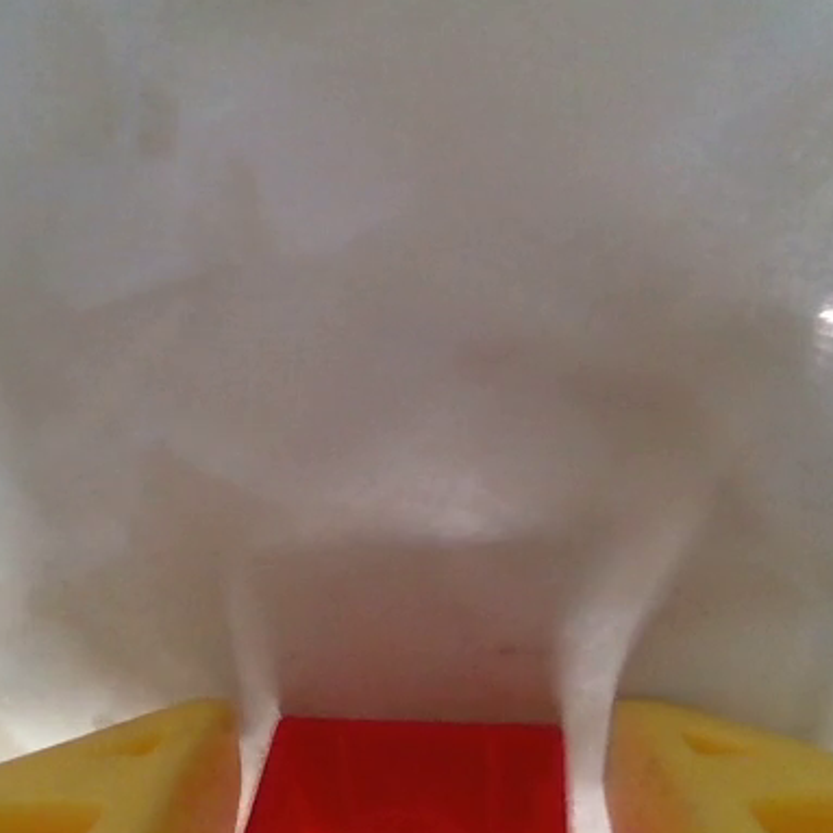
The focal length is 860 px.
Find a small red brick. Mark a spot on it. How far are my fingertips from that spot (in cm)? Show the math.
Where the fingertips would meet: at (423, 741), depth ≈ 9.3 cm
Small red brick: at (399, 823), depth ≈ 8.2 cm
Ahead = object depth − fingertip depth = 8.2 − 9.3 = -1.1 cm
Right of the fingertips ≈ -0.2 cm
Down from the fingertips ≈ 0.4 cm
Distance = √(ahead² + right² + down²) = √((-1.1)² + (-0.2)² + 0.4²) = 1.2 cm
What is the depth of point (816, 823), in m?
0.071
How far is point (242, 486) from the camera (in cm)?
8.1
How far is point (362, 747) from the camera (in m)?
0.090
